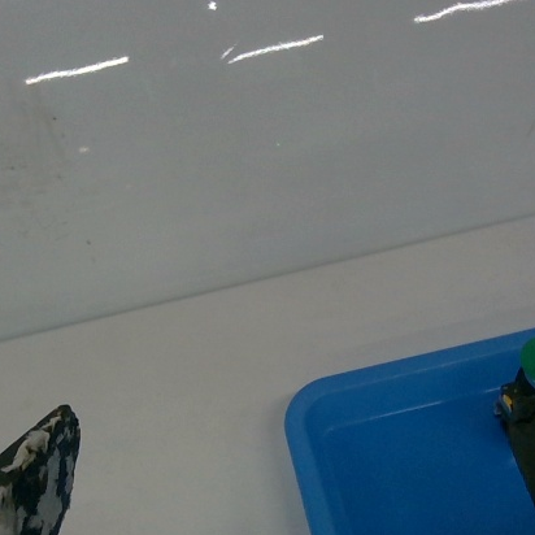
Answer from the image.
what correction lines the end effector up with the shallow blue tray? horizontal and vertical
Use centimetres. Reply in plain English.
To line the gripper up with the shallow blue tray, it should move 9.3 centimetres to the right and 19.9 centimetres down.
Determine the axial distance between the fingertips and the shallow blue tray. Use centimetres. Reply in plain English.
The axial distance from the jaws to the shallow blue tray is 14.0 centimetres.
